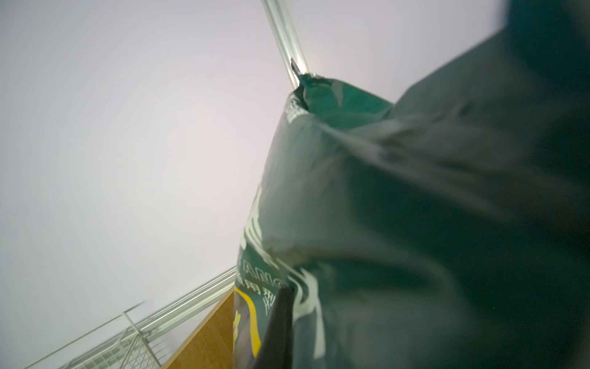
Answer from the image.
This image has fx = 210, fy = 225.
What's the range from the camera to point (87, 53)?
A. 32.0 cm
B. 19.7 cm

A

Work out how far point (87, 53) is from point (166, 120).
A. 52.6 cm
B. 26.9 cm
C. 13.7 cm
D. 7.0 cm

C

Work out how far point (56, 185) is from the camera's viewpoint.
A. 68.0 cm
B. 15.2 cm
C. 32.1 cm
D. 7.2 cm

C

What distance is there between point (272, 61) and point (240, 207)?
A. 28.1 cm
B. 124.0 cm
C. 260.5 cm
D. 59.0 cm

A

For my depth test, please say which of point (240, 207) and point (166, 120) is the farther object.
A. point (166, 120)
B. point (240, 207)

B

So how far is point (46, 265) from point (66, 357)?
A. 26.0 cm
B. 8.5 cm
C. 14.9 cm
D. 45.5 cm

C

